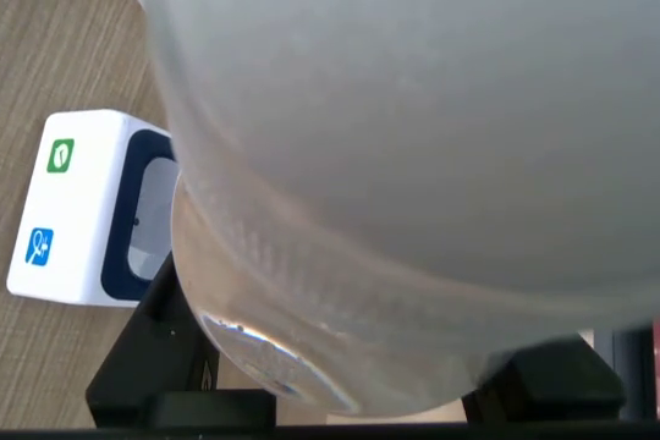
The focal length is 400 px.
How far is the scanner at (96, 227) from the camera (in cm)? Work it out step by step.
Physical size ≈ 8.7 cm
Edge pixels: (78, 305), (124, 114)
Apparent size = sqrt((124 - 78)^2 + (305 - 114)^2) = 196 px
Distance from the camera = focal length * physical size / apparent size = 400 * 8.7 / 196 = 17.8 cm
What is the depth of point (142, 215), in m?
0.19
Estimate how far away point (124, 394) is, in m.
0.07
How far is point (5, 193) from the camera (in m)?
0.19
